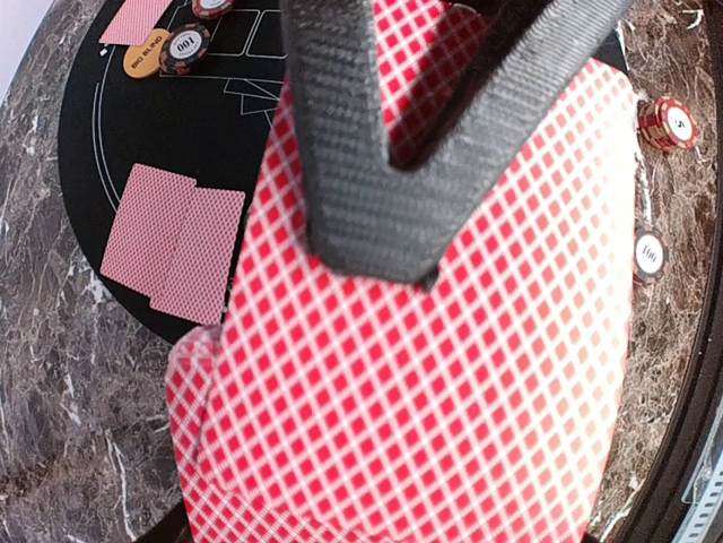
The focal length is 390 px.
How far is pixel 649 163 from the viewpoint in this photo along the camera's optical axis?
22.6 centimetres

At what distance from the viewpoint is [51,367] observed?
259mm

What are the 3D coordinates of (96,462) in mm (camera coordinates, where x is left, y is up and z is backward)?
(217, -161, -253)

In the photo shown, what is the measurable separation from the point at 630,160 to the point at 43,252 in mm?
379

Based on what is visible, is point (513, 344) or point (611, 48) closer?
point (513, 344)

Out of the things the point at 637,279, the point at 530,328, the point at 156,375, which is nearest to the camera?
the point at 530,328

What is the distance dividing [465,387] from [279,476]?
0.101 feet

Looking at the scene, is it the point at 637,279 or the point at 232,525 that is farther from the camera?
the point at 637,279

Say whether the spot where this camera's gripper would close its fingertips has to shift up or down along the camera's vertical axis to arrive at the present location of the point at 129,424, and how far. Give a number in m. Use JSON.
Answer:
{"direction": "down", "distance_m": 0.064}

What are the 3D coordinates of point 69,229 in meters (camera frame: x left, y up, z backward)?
(0.233, 0.036, -0.261)

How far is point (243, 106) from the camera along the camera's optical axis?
24.9cm

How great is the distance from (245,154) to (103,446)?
260mm

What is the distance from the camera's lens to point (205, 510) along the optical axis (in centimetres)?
5.5

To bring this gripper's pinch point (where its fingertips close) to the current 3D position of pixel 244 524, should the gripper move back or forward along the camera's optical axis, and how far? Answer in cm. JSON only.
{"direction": "back", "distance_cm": 3.8}

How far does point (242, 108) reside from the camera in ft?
0.817

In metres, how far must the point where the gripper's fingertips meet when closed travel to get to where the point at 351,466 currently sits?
0.049

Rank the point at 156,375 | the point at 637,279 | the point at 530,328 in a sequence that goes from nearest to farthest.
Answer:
the point at 530,328 → the point at 637,279 → the point at 156,375

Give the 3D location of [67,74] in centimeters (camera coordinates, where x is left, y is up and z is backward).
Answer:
(27.5, 19.2, -26.9)

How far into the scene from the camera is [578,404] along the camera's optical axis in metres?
0.047

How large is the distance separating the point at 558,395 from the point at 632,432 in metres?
0.271

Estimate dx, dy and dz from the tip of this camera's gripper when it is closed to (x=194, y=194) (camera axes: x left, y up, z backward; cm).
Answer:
(10.9, 10.8, -15.4)

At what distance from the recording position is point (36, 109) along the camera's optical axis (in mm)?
271

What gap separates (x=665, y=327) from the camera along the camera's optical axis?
0.726 ft

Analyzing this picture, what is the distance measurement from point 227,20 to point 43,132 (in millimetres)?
204

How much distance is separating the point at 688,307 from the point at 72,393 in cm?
50.1

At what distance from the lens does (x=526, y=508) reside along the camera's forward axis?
1.83 inches
